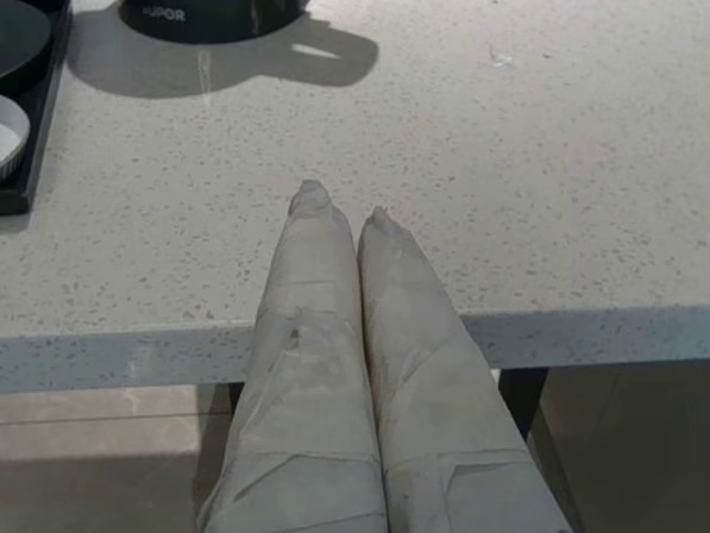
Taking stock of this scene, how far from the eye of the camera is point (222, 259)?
36.2 cm

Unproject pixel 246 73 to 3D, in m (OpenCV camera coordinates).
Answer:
(-0.069, -0.124, 0.494)

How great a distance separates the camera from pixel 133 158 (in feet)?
1.376

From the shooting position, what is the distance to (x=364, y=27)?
1.782ft

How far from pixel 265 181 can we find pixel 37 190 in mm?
120

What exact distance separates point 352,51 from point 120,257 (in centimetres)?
23.6

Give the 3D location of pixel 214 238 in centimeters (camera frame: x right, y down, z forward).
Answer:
(-6.8, -1.4, 37.3)

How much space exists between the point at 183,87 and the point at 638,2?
1.120 feet

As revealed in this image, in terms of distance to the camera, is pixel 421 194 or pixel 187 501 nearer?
pixel 421 194

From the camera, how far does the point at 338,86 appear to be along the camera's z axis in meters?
0.485

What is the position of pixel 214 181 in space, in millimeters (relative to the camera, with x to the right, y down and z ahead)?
(-74, -45, 406)

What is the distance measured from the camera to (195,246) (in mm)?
368

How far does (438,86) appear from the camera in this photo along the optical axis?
489mm

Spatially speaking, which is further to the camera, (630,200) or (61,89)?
(61,89)

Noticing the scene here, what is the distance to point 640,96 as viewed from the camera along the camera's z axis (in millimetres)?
489

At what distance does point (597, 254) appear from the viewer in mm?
380

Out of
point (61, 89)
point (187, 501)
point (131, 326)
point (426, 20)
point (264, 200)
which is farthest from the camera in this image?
point (187, 501)

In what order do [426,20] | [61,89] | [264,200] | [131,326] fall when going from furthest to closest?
[426,20] → [61,89] → [264,200] → [131,326]

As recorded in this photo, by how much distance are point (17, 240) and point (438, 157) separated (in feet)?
0.742

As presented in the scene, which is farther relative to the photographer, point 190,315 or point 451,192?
point 451,192

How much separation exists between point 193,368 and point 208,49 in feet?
0.848

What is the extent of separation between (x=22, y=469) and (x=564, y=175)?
1134 millimetres

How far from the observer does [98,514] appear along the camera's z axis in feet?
3.948
